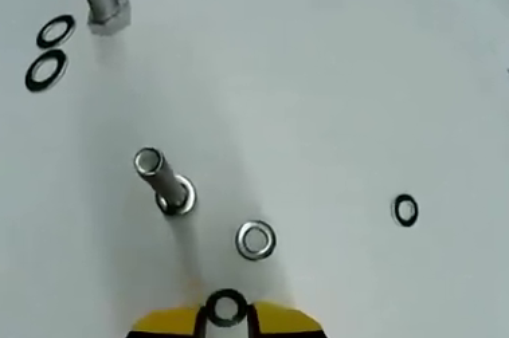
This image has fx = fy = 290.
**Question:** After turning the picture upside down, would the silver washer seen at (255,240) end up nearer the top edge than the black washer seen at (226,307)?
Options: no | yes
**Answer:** no

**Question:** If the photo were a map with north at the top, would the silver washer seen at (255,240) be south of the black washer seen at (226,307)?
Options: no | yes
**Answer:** no

